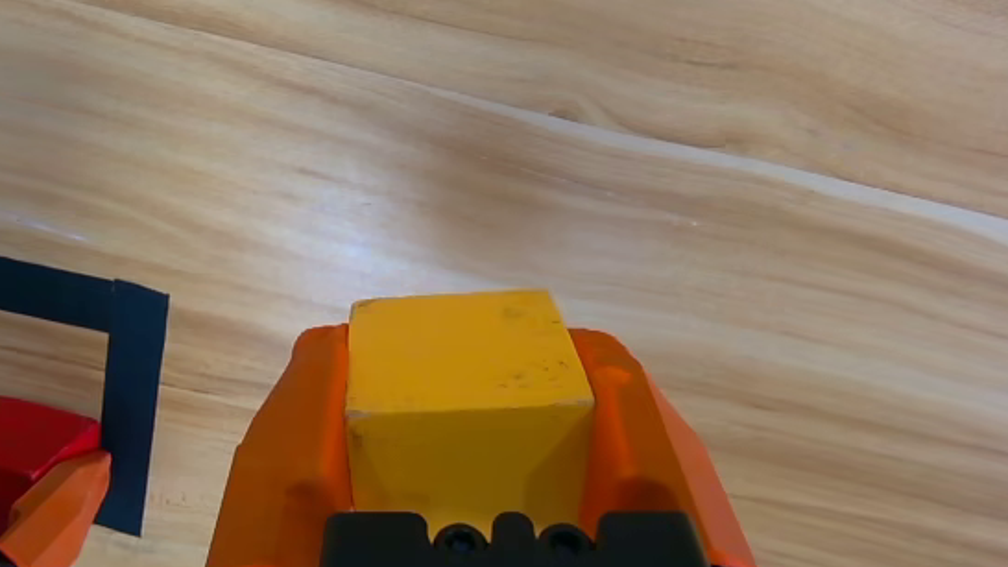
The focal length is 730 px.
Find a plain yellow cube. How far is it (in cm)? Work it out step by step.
Pixel: (469, 390)
Edges: (348, 420), (591, 407)
Size in the image = √((591 - 348)² + (420 - 407)²) = 243 px
Physical size ≈ 3.9 cm
Depth = focal length · physical size / size in the image = 730 · 3.9 / 243 = 11.7 cm
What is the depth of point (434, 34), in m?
0.221
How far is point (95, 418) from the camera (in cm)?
26.7
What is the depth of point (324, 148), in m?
0.233
